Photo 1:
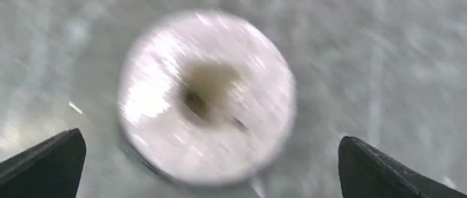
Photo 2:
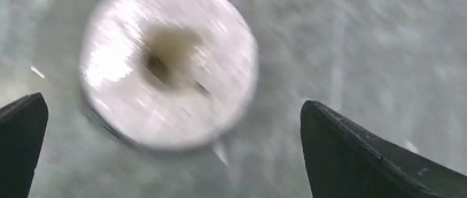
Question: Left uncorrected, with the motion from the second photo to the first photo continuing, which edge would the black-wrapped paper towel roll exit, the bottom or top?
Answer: bottom

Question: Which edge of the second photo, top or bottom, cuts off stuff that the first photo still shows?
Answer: top

